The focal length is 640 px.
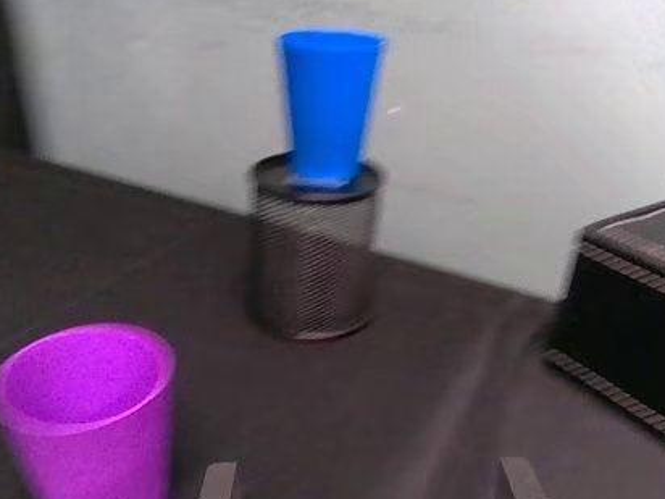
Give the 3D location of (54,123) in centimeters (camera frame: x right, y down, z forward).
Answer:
(-47.5, -21.5, 108.2)

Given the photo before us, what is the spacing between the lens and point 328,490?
0.295 meters

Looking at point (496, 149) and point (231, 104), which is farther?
point (231, 104)

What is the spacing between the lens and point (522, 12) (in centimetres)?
64.2

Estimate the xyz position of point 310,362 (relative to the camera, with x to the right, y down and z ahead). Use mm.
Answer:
(-13, 69, 384)

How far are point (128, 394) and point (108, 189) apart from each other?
375 mm

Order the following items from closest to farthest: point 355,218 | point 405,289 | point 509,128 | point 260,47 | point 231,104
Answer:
point 355,218, point 405,289, point 509,128, point 260,47, point 231,104

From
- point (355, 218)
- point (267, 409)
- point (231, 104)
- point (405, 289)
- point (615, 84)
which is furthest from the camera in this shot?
point (231, 104)

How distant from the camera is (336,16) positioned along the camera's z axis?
746 millimetres

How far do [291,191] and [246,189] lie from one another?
559 mm

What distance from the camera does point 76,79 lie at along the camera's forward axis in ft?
3.322

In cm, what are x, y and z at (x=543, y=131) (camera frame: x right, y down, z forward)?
(22.0, -12.3, 67.4)

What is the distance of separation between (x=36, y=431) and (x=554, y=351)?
0.955 feet

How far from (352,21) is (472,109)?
0.172 m

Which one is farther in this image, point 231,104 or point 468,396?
point 231,104

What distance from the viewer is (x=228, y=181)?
928 mm

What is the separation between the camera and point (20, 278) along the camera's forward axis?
1.496ft

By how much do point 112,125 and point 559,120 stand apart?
68.3cm

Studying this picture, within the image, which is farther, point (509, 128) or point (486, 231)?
point (486, 231)

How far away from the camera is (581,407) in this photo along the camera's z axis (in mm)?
357

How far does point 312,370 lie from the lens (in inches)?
14.86

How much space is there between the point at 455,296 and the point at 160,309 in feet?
0.683

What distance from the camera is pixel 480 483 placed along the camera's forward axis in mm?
303
